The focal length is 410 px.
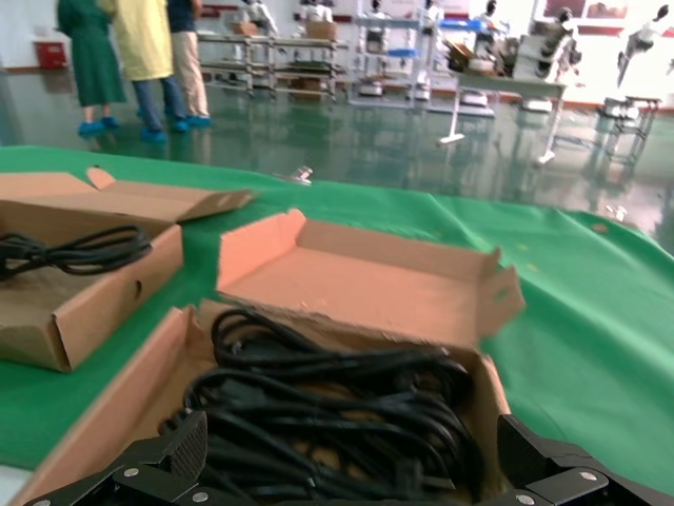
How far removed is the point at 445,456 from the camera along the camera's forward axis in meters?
0.250

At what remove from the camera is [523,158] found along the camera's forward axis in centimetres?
357.0

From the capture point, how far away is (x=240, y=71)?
5.416 m

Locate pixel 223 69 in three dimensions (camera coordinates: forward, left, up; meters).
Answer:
(5.437, 1.529, 2.465)

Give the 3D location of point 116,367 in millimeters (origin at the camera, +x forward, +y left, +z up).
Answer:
(330, 180, -91)

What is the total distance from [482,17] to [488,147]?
1516 mm

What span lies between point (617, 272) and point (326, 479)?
1.489 ft

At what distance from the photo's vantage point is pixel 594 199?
2.831 m

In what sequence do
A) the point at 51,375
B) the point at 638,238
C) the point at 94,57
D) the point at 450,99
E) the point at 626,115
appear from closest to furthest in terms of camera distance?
1. the point at 51,375
2. the point at 638,238
3. the point at 94,57
4. the point at 626,115
5. the point at 450,99

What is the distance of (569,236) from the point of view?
1.926ft

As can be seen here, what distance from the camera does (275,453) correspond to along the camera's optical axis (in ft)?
0.798

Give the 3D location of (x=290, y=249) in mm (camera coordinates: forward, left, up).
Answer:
(507, 60, 7)

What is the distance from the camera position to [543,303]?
17.07 inches

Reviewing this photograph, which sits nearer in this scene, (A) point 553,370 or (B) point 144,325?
(A) point 553,370

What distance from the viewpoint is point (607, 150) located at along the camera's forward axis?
388.2 centimetres

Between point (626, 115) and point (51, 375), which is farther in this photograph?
point (626, 115)

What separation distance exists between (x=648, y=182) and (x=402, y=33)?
10.336 feet

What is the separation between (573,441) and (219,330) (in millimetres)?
277

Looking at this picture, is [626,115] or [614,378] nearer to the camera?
[614,378]

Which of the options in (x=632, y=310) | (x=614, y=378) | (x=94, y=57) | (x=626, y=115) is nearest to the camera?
(x=614, y=378)

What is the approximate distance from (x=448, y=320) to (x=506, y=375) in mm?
66

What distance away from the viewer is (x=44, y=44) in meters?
5.148

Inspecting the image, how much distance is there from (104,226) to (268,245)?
185 millimetres
